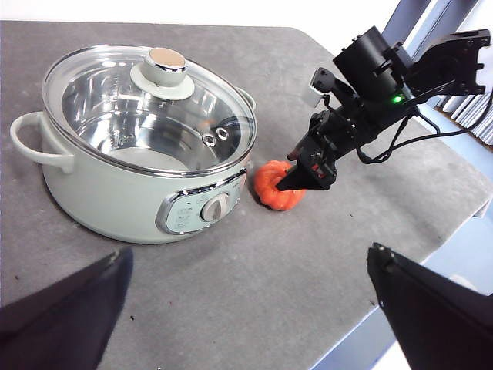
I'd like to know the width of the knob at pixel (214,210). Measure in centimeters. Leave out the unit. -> 3.6
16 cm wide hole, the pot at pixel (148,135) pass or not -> No
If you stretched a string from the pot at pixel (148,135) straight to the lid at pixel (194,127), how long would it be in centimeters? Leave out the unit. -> 7.2
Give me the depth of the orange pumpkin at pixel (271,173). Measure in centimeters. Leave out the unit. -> 53.8
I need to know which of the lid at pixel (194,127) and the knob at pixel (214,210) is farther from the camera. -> lid
